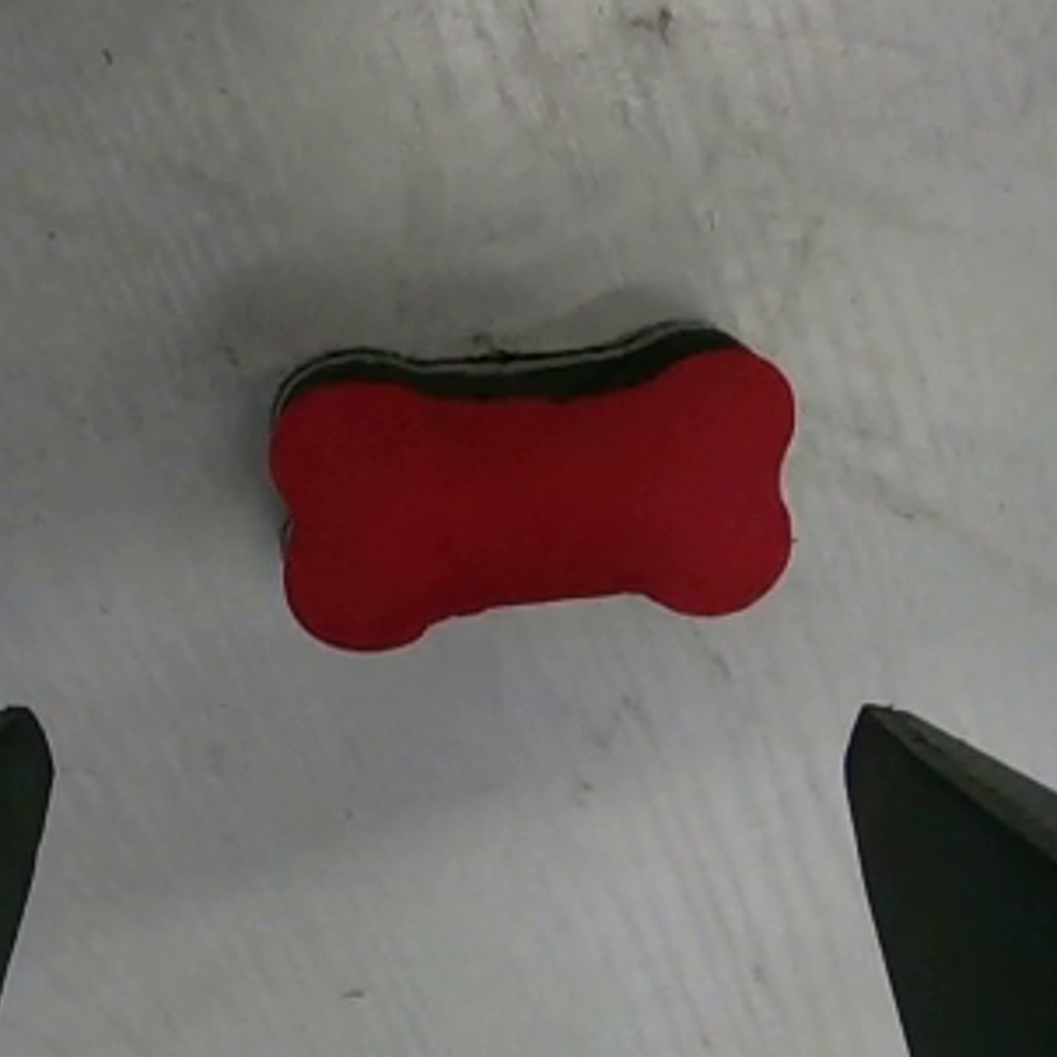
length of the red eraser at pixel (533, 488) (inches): 2.7
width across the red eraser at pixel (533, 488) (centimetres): 3.5
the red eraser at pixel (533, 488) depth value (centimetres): 18.6
